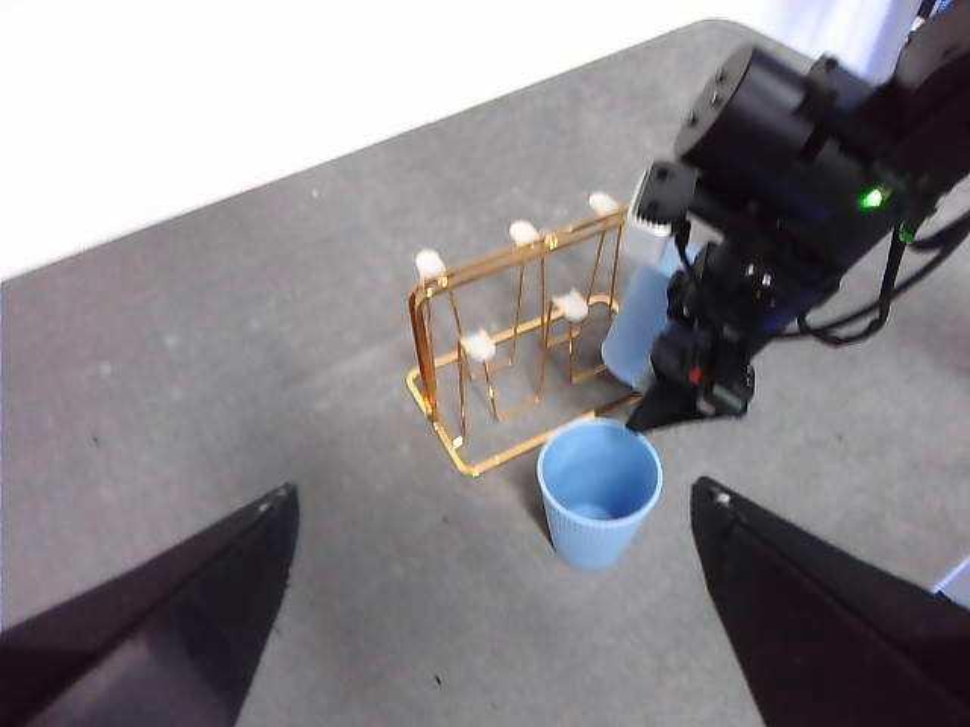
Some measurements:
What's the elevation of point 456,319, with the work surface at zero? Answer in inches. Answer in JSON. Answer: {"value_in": 1.0}
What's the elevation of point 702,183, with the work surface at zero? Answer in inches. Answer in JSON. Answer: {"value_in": 11.4}
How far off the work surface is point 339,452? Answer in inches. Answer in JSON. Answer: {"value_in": 0.0}
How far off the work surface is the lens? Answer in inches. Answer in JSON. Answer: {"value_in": 20.3}
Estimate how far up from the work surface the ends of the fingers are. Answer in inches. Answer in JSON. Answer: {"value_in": 15.6}
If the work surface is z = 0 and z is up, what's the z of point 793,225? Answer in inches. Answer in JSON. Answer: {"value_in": 11.0}
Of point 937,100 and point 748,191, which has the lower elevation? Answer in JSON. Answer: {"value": "point 748,191"}
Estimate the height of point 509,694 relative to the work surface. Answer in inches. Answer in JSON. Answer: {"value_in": 0.0}
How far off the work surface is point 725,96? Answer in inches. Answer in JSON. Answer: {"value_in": 13.3}
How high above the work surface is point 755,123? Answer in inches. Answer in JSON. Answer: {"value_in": 13.1}
